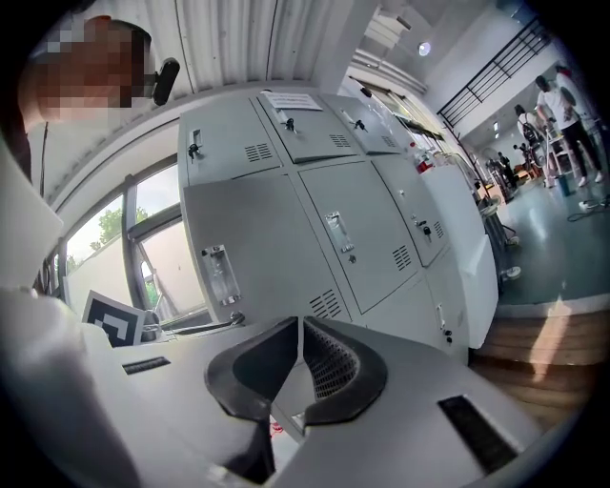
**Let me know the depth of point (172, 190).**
roughly 98.5 cm

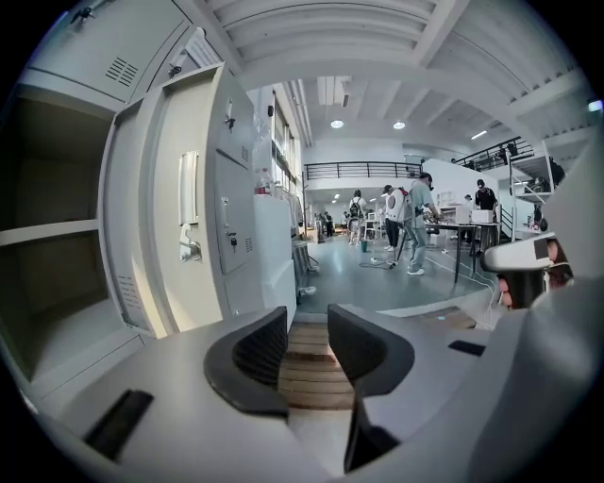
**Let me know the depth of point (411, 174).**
roughly 539.2 cm

